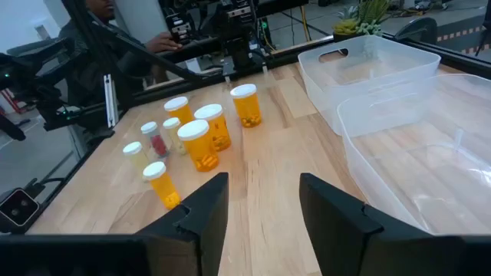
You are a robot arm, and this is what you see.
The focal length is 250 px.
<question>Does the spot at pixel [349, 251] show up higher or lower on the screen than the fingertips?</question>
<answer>lower</answer>
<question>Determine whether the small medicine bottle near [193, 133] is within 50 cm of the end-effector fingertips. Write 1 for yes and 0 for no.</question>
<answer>1</answer>
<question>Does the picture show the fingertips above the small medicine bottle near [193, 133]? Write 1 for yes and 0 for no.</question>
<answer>0</answer>
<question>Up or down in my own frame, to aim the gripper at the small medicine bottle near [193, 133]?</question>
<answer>down</answer>
